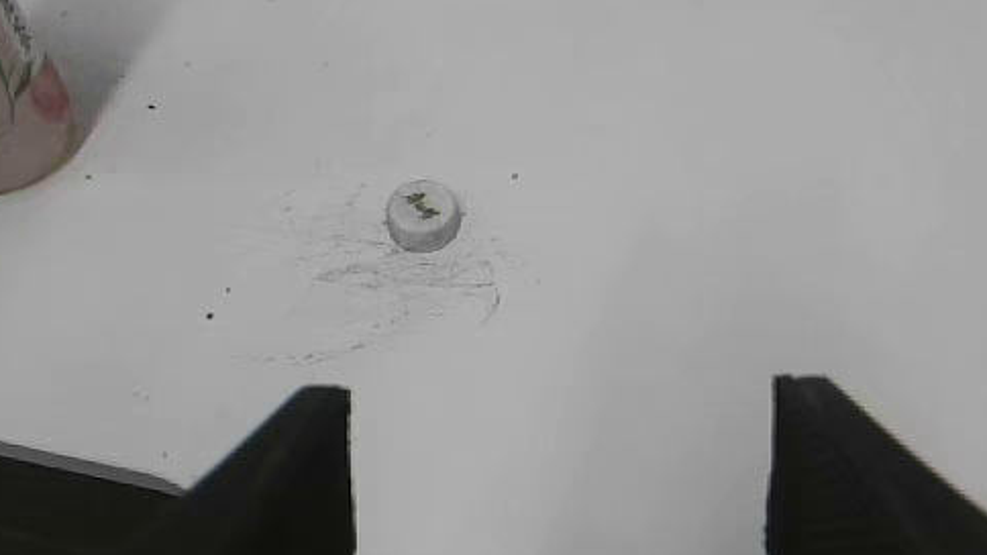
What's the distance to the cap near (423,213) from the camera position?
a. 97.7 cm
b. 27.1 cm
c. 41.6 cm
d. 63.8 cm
c. 41.6 cm
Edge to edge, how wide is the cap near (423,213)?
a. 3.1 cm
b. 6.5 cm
a. 3.1 cm
